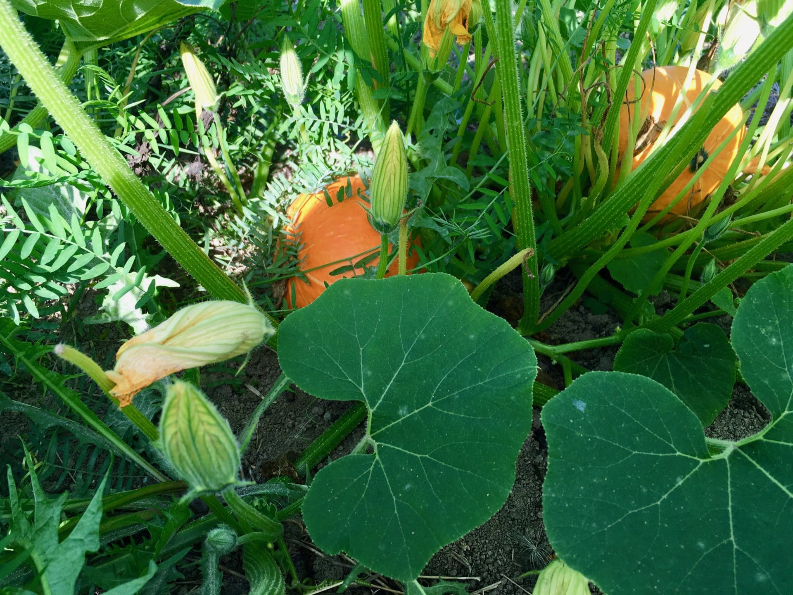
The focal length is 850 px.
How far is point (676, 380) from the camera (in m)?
0.822
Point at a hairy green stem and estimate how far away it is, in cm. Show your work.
Pixel: (106, 387)
Edges: (61, 343), (158, 437)
Apparent size = sqrt((158 - 61)^2 + (437 - 343)^2) = 135 px
Real size ≈ 8.9 cm
Depth = focal length * real size / apparent size = 850 * 8.9 / 135 = 56.0 cm
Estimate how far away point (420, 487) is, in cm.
64.4
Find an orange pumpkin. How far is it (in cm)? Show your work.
Pixel: (656, 120)
Edges: (655, 69), (701, 204)
Apparent size = sqrt((701 - 655)^2 + (204 - 69)^2) = 143 px
Real size ≈ 15.8 cm
Depth = focal length * real size / apparent size = 850 * 15.8 / 143 = 93.9 cm
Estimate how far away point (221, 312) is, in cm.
61.7
